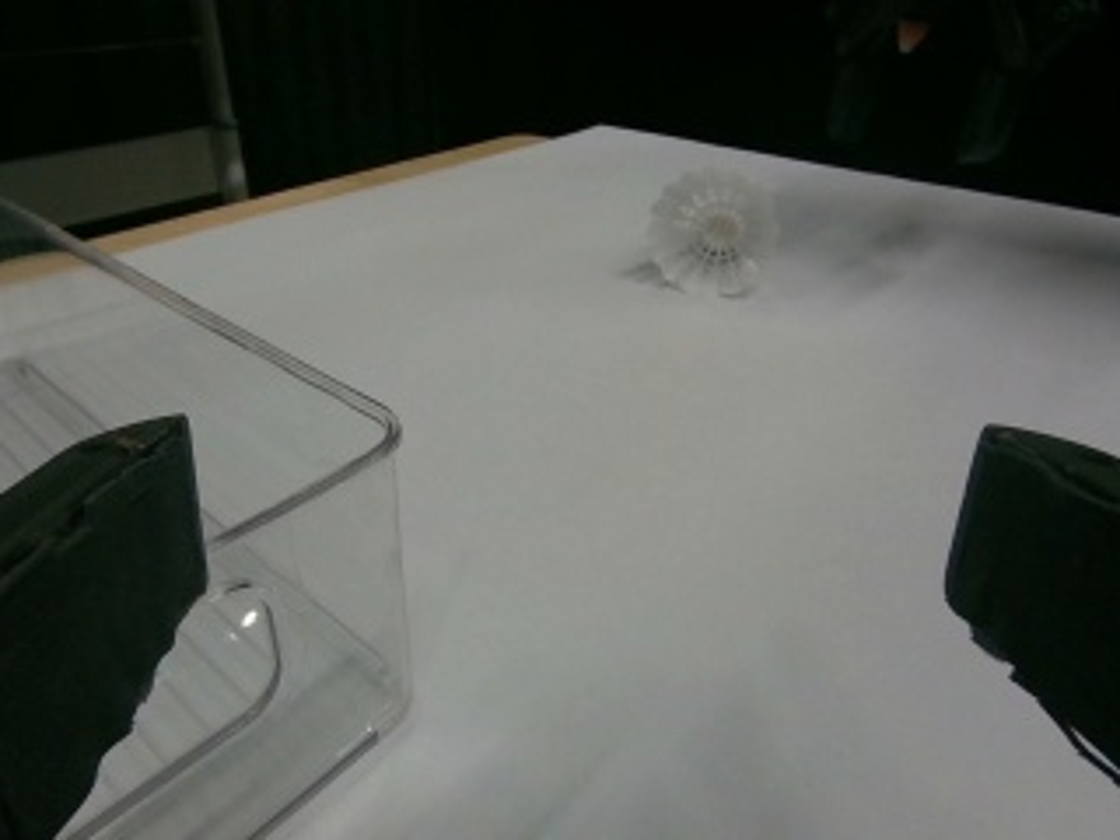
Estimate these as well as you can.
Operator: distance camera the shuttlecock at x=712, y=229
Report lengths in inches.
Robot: 15.4 inches
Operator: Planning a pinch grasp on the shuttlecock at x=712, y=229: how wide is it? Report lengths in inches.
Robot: 2.5 inches
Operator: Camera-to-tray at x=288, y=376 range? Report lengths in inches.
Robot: 6.2 inches
